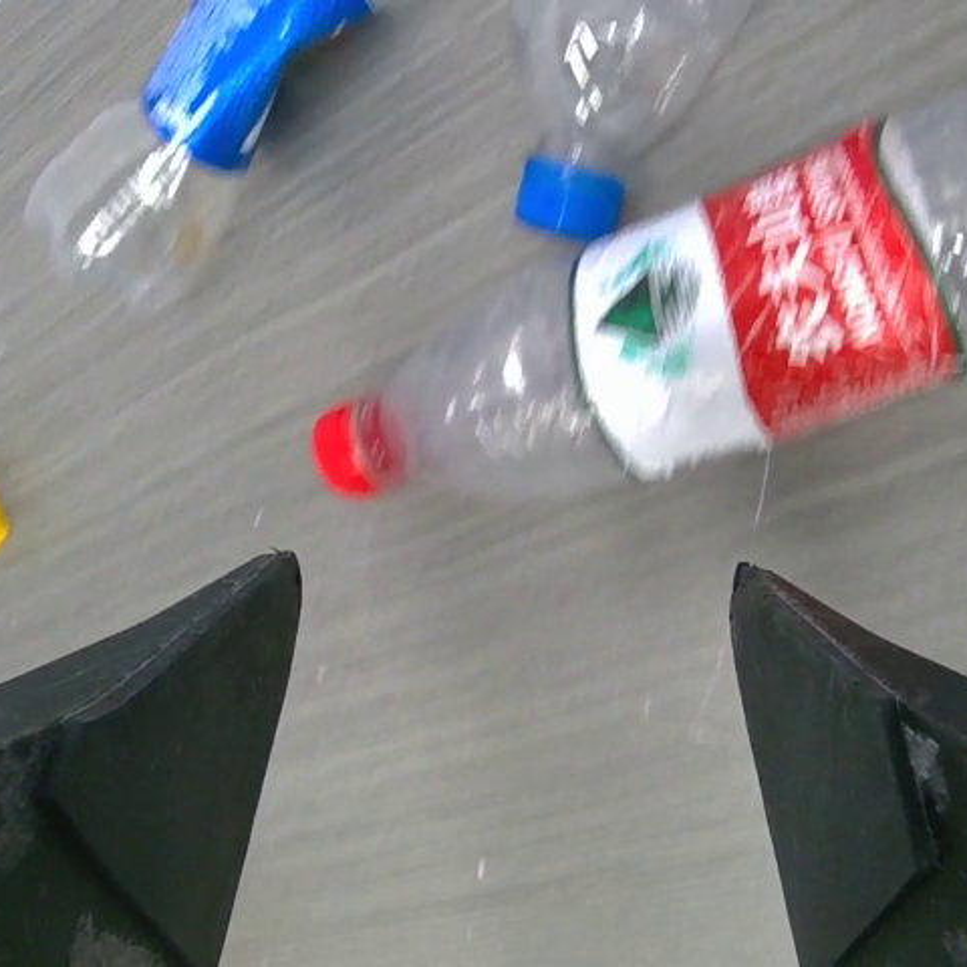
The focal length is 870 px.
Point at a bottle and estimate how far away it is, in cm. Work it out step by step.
Location: (802, 297)
Edges: (701, 201), (798, 435)
Apparent span = √((798 − 701)² + (435 − 201)²) = 253 px
Actual span ≈ 6.1 cm
Depth = focal length × actual span ÷ apparent span = 870 × 6.1 ÷ 253 = 21.0 cm
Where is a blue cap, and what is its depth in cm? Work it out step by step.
Location: (567, 196)
Edges: (521, 187), (620, 214)
Apparent span = √((620 − 521)² + (214 − 187)²) = 103 px
Actual span ≈ 3.0 cm
Depth = focal length × actual span ÷ apparent span = 870 × 3.0 ÷ 103 = 25.3 cm
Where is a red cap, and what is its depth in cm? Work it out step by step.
Location: (341, 462)
Edges: (328, 409), (355, 498)
Apparent span = √((355 − 328)² + (498 − 409)²) = 93 px
Actual span ≈ 3.0 cm
Depth = focal length × actual span ÷ apparent span = 870 × 3.0 ÷ 93 = 28.1 cm
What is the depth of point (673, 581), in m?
0.27
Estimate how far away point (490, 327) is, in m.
0.24
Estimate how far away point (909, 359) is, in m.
0.19
